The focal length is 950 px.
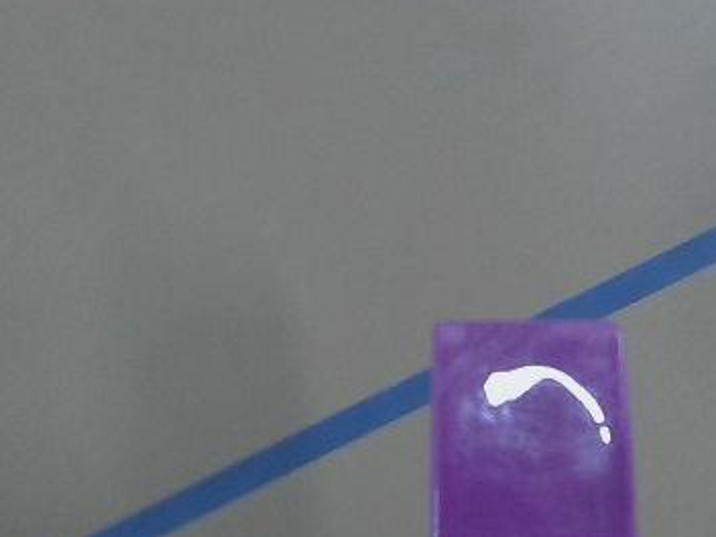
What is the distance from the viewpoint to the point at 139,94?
1.037 feet

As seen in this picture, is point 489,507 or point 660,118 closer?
point 489,507

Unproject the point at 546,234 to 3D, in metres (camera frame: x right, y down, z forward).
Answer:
(0.057, -0.010, 0.286)

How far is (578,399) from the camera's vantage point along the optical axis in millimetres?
145

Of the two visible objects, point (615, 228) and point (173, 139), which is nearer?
point (615, 228)

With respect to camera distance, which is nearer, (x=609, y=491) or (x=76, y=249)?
(x=609, y=491)

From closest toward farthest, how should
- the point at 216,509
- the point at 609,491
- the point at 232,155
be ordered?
the point at 609,491, the point at 216,509, the point at 232,155

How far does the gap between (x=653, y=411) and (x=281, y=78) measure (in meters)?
0.156

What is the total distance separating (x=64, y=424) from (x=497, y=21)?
183 mm

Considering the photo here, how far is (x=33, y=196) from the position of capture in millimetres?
313

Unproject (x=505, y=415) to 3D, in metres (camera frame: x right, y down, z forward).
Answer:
(0.023, 0.023, 0.146)

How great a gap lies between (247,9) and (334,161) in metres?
0.059

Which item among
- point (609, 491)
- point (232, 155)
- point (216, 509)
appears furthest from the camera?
point (232, 155)

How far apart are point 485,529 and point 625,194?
16.9cm

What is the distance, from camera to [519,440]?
0.144m

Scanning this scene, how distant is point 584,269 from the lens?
28.2 centimetres

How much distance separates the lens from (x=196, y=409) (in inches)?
11.42

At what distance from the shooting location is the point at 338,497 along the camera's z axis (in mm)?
278

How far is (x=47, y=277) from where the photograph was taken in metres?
0.306

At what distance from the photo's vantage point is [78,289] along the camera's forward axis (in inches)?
11.97

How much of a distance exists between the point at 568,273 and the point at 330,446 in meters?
0.089

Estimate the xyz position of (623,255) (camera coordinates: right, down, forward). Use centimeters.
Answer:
(8.0, -0.4, 28.1)

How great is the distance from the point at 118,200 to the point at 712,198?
0.184 meters
